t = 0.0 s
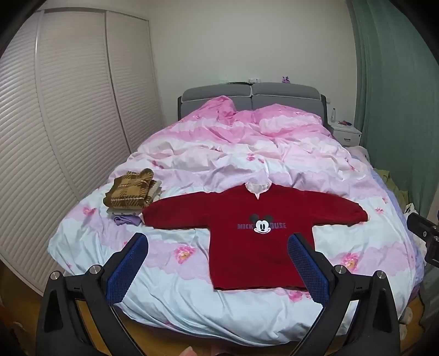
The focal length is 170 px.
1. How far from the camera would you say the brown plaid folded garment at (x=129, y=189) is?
0.611 m.
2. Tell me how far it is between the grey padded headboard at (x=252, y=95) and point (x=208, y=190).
1.632 m.
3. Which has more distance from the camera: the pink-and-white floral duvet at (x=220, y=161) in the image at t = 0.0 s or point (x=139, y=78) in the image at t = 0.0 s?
Point (x=139, y=78) in the image at t = 0.0 s.
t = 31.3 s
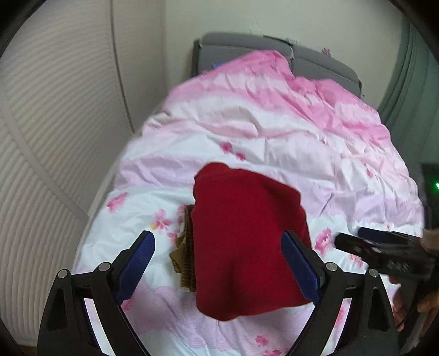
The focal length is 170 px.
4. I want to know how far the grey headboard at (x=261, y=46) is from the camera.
1.176 m.
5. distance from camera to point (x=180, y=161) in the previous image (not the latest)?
0.868 m.
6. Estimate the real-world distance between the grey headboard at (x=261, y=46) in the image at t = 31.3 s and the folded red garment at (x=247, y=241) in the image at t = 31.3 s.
1.776 m.
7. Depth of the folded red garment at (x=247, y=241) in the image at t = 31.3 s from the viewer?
0.189 m.
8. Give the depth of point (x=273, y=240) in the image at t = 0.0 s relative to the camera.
0.507 m.
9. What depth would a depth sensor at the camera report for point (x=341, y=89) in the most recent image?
0.787 m.
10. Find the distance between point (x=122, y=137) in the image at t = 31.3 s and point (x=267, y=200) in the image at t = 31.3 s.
1.497 m.
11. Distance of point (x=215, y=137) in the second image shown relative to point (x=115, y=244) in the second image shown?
0.426 m.
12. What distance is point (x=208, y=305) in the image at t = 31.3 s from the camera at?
0.166 m.
